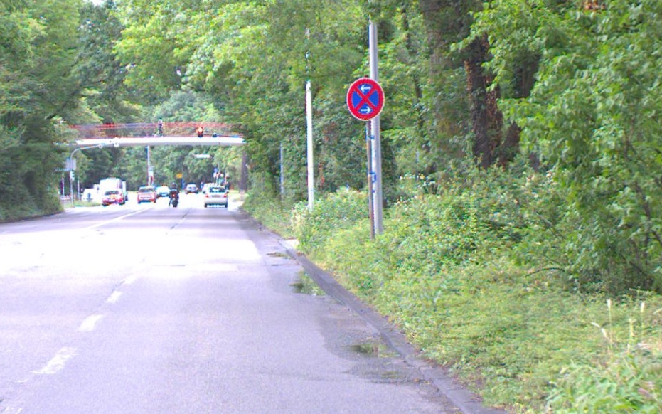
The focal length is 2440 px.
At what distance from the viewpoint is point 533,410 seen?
15155 millimetres

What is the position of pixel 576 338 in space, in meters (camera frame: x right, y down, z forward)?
(1.67, 0.88, 16.63)

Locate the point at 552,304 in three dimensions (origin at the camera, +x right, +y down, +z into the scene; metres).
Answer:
(1.70, 0.75, 18.76)

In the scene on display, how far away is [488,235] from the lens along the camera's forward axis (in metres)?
25.7

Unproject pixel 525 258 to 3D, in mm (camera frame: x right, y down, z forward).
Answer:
(1960, 513, 24606)

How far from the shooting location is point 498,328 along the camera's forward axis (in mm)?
18374

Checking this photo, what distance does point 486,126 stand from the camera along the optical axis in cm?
3430

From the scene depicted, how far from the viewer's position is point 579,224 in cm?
2109

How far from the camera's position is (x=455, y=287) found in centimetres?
2147

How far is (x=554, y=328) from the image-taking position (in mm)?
17636

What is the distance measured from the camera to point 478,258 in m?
25.5

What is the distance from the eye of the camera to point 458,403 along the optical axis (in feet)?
55.7
